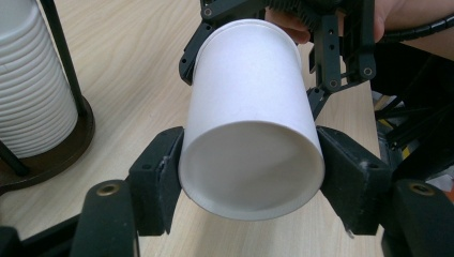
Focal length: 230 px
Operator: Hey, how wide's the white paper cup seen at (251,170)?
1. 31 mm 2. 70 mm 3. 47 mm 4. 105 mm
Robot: 3
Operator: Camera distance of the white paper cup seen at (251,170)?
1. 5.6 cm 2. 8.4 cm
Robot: 2
